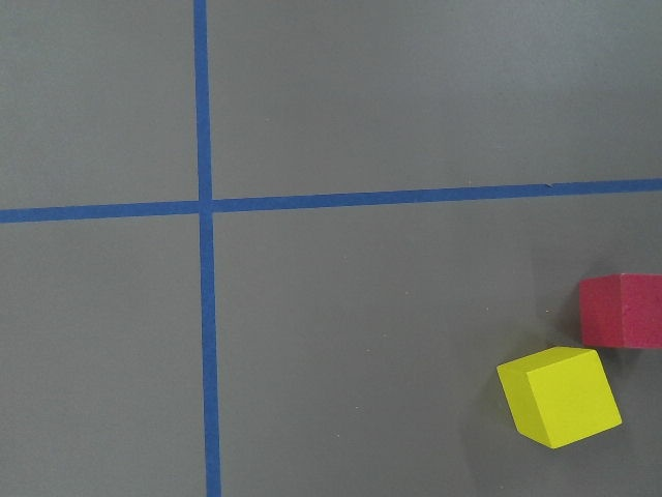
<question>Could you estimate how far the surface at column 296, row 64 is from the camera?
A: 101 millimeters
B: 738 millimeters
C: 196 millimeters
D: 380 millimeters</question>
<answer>D</answer>
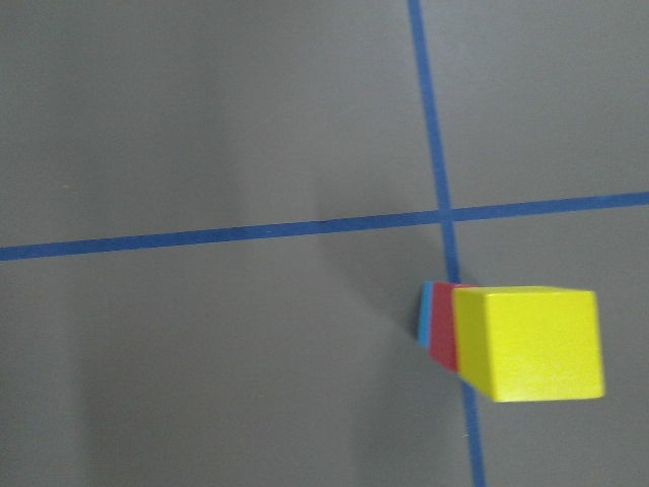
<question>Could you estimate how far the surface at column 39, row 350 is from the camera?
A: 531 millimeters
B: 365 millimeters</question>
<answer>B</answer>
